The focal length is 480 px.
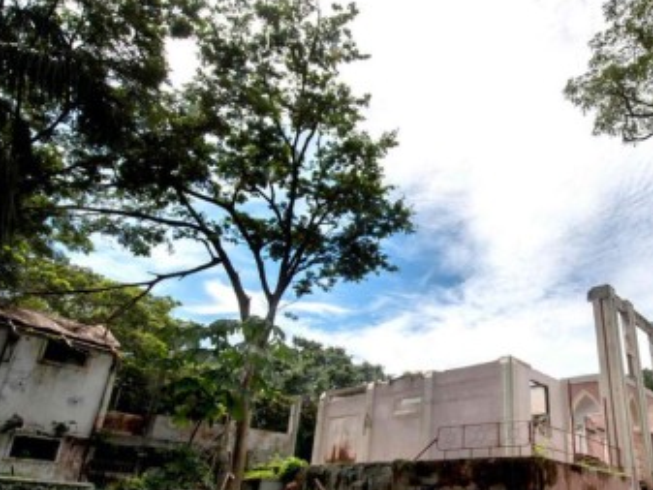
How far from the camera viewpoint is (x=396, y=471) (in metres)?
11.9

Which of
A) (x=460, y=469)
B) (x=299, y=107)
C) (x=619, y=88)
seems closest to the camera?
(x=619, y=88)

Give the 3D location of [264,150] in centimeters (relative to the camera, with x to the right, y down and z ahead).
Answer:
(-157, -271, 1509)

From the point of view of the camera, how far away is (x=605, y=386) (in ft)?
45.9

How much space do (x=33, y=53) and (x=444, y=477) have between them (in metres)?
11.9

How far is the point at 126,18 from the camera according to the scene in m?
12.6

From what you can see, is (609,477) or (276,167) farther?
(276,167)

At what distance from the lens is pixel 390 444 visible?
1899 cm

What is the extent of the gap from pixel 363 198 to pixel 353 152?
146 cm

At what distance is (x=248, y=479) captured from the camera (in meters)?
16.9

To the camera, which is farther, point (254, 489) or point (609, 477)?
point (254, 489)

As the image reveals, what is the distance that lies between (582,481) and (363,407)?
11474 millimetres

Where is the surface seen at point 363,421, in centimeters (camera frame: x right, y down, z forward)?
(176, 767, 2045)

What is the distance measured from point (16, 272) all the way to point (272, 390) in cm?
873

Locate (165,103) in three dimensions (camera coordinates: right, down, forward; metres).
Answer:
(-3.97, -3.65, 14.30)

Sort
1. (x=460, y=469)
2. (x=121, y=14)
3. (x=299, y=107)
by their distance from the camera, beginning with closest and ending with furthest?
1. (x=460, y=469)
2. (x=121, y=14)
3. (x=299, y=107)

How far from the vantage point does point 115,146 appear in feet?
39.3

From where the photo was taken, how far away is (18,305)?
19888 mm

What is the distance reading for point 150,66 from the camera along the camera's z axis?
12.6 meters

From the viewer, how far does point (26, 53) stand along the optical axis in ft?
33.6

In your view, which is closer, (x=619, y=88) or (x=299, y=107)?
(x=619, y=88)

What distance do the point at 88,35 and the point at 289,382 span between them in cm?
2293

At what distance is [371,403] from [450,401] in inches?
170
